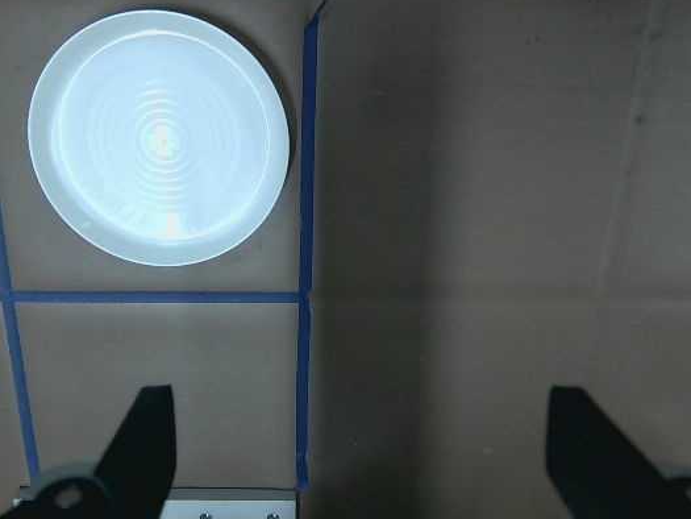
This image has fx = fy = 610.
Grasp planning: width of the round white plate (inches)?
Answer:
7.2 in
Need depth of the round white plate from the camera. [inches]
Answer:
17.2 in
